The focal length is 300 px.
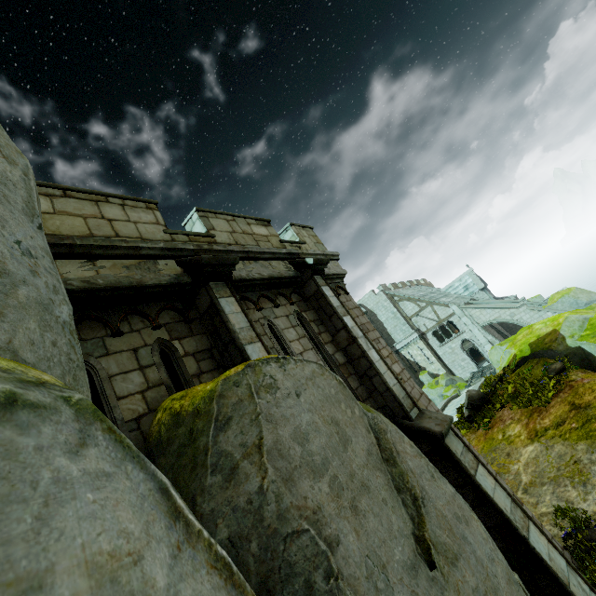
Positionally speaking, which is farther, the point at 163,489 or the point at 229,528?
the point at 229,528

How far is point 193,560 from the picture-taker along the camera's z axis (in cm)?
116

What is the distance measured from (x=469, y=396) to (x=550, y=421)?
13.7 feet

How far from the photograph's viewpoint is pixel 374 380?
6.48 meters

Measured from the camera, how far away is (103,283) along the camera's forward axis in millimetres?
4047

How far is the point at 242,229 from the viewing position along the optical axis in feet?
23.7

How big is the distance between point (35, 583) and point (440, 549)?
10.5 feet

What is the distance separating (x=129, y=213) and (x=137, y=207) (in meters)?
0.30

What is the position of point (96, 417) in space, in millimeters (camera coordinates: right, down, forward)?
(-825, 489, 1219)

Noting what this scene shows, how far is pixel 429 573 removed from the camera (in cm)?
251

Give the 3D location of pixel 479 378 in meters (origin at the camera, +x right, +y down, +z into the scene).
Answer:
(17.26, 7.67, 28.39)

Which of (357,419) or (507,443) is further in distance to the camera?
(507,443)

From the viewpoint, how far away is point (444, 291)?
143 ft

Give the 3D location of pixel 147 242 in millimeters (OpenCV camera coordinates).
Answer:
(-2445, -901, 4844)

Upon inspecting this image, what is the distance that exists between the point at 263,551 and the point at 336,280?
292 inches

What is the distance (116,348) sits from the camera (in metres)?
3.87

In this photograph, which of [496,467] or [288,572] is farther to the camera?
[496,467]

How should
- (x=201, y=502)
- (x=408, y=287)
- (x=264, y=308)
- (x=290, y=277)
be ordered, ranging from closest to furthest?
(x=201, y=502) < (x=264, y=308) < (x=290, y=277) < (x=408, y=287)

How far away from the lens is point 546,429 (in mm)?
10594

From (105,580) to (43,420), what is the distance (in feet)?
1.71

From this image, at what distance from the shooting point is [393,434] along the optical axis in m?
3.44

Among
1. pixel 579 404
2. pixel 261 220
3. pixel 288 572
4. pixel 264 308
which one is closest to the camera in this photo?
pixel 288 572

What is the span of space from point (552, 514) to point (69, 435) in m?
12.0
